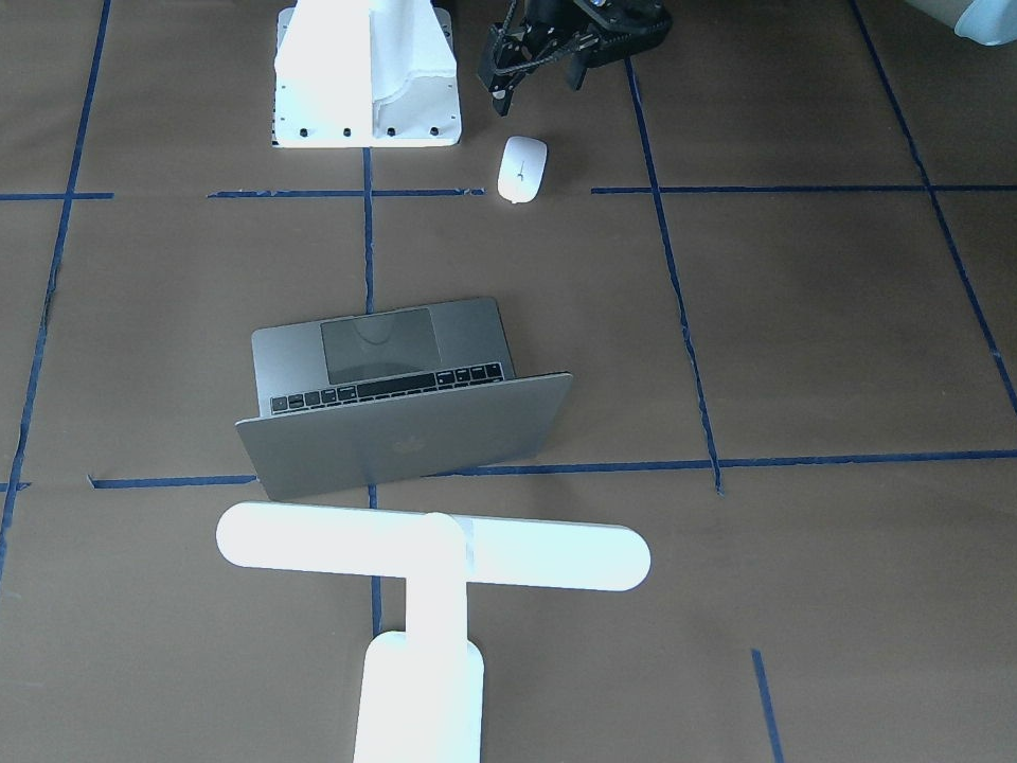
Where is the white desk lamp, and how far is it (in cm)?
(421, 685), 42.3 cm
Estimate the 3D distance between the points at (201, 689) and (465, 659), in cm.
42.2
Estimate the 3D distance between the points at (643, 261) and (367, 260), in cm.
36.6
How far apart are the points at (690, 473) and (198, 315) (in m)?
0.625
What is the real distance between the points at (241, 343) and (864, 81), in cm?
102.5
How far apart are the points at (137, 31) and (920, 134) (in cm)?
117.8
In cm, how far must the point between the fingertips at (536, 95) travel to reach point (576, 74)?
4.7
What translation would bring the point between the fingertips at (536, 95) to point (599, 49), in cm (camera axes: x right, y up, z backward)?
2.4, -3.2, 17.6
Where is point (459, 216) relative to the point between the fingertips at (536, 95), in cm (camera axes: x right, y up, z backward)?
-7.1, -7.9, -21.3
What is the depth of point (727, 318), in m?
0.944
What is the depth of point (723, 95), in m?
1.106
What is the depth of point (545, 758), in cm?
72.4
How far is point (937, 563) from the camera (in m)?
0.820
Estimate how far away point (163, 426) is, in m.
0.849
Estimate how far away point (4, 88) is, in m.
1.055
